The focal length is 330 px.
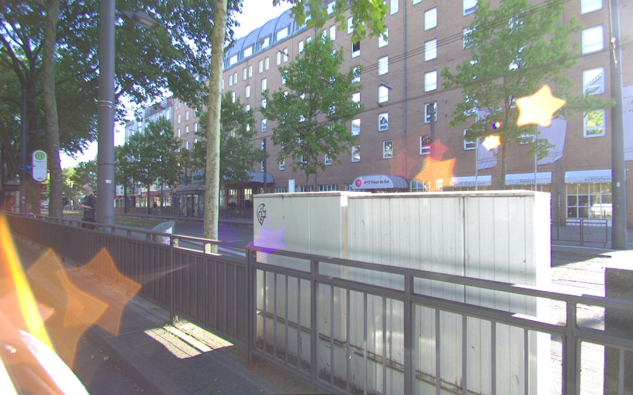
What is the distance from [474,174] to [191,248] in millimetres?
23895

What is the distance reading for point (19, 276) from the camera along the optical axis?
6885 mm

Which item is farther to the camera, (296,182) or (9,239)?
(296,182)

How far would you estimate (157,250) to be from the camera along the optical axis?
31.2 ft

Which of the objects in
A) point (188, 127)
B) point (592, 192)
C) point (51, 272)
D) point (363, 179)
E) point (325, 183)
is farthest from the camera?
point (188, 127)

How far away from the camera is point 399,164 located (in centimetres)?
3136

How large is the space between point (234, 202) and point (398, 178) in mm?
28770

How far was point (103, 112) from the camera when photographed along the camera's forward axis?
6007 millimetres

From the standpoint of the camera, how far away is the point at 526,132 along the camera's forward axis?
1130cm

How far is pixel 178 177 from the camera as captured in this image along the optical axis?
1563 inches

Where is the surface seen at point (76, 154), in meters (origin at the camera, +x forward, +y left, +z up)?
(40.45, 28.88, 5.05)

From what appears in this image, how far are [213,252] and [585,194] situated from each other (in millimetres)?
24829

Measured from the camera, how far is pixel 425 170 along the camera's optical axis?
2957 centimetres

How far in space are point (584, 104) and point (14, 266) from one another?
1737 cm

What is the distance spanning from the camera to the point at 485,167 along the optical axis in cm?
2171

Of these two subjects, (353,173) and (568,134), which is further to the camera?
(353,173)

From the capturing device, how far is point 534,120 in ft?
42.2

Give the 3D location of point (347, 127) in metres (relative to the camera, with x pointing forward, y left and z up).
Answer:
(19.44, -2.15, 3.94)

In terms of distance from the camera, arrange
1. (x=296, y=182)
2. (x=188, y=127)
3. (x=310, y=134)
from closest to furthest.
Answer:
(x=310, y=134) < (x=296, y=182) < (x=188, y=127)

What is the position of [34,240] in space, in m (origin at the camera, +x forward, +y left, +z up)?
(9.93, 8.37, -1.31)

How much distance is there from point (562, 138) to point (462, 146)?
28.8 ft

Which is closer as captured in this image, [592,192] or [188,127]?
[592,192]

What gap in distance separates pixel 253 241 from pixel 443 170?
66.3ft
